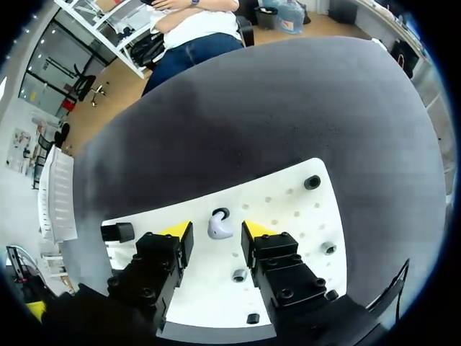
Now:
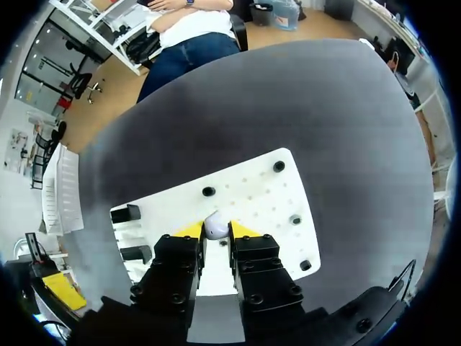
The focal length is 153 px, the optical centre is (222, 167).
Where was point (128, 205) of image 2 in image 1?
[118, 224]
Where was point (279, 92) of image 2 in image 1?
[304, 91]
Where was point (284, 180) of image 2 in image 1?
[316, 200]
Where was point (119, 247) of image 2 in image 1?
[111, 266]
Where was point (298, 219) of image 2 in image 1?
[331, 248]
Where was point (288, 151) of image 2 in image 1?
[321, 162]
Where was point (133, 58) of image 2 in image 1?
[137, 61]
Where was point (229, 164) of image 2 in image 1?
[248, 178]
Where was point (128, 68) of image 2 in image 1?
[132, 71]
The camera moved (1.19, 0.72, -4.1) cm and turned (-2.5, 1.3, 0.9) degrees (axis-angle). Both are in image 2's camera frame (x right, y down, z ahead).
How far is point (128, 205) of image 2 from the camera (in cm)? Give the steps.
Match in image 1: (118, 224)
Lens distortion: too large to triangulate
Depth ≈ 16.5 cm
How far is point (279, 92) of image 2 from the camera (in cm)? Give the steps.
Match in image 1: (304, 91)
Lens distortion: too large to triangulate
Depth ≈ 17.7 cm
